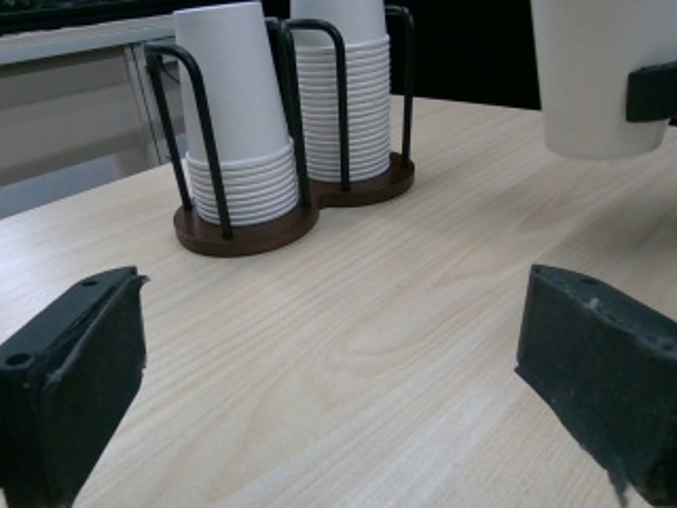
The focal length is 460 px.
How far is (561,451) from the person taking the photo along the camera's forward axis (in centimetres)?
17.2

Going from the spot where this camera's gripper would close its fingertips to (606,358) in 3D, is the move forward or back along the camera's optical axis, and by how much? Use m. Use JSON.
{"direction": "back", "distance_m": 0.037}

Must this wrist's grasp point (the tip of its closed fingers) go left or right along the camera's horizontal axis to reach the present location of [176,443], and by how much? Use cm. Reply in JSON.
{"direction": "left", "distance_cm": 6.4}

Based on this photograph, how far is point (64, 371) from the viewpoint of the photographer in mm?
63

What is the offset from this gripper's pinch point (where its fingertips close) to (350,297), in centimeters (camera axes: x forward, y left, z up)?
(14.2, -0.7, -1.6)

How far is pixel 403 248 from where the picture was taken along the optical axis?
0.297 m

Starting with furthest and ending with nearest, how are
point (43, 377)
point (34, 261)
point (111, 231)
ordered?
point (111, 231), point (34, 261), point (43, 377)

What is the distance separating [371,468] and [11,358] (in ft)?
0.451

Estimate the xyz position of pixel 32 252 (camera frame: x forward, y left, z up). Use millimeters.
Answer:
(318, 225, 1)

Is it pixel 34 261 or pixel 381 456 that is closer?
pixel 381 456

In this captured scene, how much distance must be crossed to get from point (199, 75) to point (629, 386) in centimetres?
23.9

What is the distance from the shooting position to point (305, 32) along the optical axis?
1.037ft

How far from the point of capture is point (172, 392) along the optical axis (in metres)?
0.200

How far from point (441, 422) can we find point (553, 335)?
0.353 feet

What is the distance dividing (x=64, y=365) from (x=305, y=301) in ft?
0.628

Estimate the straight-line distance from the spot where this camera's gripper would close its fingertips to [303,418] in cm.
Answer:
9.5

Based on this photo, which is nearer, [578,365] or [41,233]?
[578,365]

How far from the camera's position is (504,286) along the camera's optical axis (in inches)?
10.14

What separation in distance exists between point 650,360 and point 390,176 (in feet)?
1.015

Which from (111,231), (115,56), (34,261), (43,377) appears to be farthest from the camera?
(115,56)

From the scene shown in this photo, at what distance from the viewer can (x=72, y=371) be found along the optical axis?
0.212 ft

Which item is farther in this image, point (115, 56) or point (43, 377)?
point (115, 56)

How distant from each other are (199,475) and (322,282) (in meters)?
0.129

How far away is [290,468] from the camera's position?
0.167 m

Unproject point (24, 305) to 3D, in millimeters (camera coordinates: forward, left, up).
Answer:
(261, 191, -32)

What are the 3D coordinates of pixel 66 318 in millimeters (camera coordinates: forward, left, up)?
(70, 44, -10)

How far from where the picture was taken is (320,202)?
346 mm
